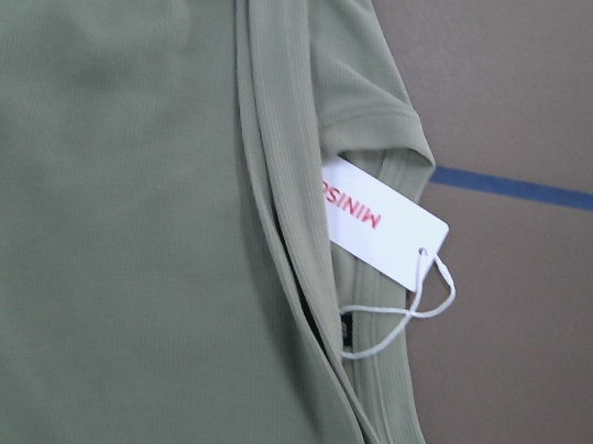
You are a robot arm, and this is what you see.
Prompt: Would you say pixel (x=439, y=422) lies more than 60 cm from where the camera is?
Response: no

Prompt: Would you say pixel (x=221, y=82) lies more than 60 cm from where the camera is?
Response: no

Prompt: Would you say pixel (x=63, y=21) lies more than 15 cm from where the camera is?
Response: yes

